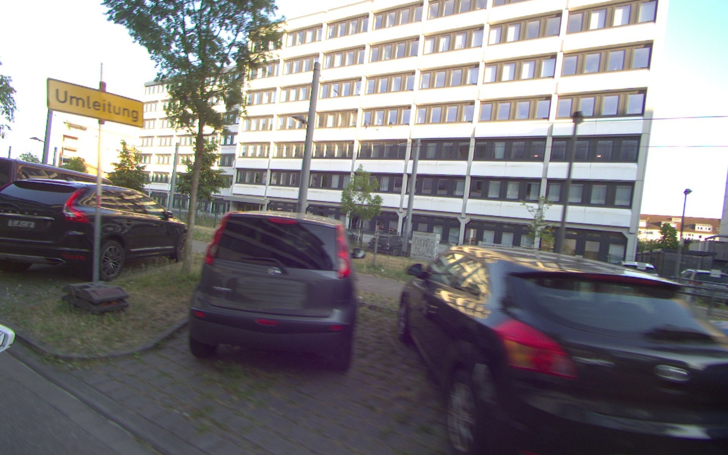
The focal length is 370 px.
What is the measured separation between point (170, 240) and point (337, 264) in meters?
6.68

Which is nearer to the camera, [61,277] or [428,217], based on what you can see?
[61,277]

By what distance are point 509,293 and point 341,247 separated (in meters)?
1.72

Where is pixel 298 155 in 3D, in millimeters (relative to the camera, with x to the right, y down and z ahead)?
(-8664, -10227, 48141)

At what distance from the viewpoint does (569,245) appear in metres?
33.7

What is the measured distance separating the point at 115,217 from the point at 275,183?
131 ft

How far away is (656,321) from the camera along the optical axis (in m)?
2.18

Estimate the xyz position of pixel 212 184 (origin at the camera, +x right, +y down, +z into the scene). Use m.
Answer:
(-15.10, -5.11, 36.92)

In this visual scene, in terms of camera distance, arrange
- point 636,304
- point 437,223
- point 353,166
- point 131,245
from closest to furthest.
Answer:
1. point 636,304
2. point 131,245
3. point 437,223
4. point 353,166

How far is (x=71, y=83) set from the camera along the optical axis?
427 cm

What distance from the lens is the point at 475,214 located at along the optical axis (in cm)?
3157

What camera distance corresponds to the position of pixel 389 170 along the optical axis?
35.9 m

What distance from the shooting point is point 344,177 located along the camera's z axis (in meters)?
39.4

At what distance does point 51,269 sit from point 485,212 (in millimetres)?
28924

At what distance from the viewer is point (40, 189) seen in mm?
6438

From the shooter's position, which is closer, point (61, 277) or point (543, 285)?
point (543, 285)

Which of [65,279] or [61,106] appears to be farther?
[65,279]

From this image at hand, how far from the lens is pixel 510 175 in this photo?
3024 centimetres

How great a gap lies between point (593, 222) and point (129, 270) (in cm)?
2894

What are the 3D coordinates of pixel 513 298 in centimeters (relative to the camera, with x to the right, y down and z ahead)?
(95, 37, 241)

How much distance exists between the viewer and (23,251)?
5.71 metres

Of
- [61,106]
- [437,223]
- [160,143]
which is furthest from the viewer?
[160,143]

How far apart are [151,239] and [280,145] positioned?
38.3 meters
